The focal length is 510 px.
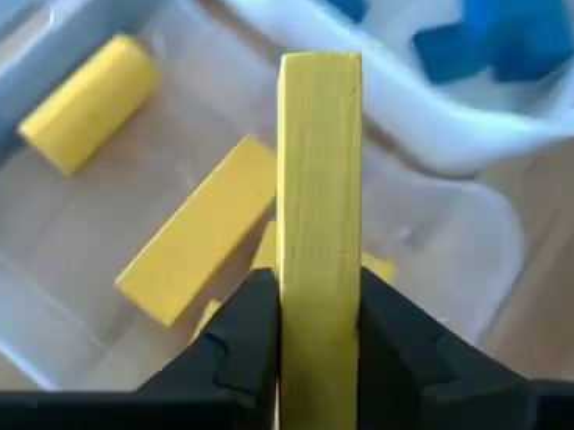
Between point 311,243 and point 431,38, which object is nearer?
point 311,243

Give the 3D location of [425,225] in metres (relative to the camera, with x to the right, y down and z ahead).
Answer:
(0.068, 0.005, 0.255)

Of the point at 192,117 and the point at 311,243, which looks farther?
the point at 192,117

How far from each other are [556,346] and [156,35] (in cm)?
25.1

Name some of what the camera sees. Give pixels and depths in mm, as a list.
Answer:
- yellow cylinder [88,103]: 211 mm

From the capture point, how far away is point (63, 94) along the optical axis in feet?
0.669

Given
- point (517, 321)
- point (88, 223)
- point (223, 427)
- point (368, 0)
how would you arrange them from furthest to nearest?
point (368, 0) > point (517, 321) > point (88, 223) > point (223, 427)

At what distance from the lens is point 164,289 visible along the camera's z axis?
0.208m

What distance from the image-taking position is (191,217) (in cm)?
21.6

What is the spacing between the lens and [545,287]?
0.257 m

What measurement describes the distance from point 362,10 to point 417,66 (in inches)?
1.66

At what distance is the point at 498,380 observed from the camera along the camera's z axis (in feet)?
0.209

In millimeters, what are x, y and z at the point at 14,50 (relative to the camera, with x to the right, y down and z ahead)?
(-113, -68, 202)

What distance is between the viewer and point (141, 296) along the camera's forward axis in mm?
206

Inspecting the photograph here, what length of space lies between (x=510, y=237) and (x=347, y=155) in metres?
0.204

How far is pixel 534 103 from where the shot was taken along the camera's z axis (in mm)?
271

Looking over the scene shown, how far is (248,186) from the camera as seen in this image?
0.223 m

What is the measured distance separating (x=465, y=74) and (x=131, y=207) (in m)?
0.186
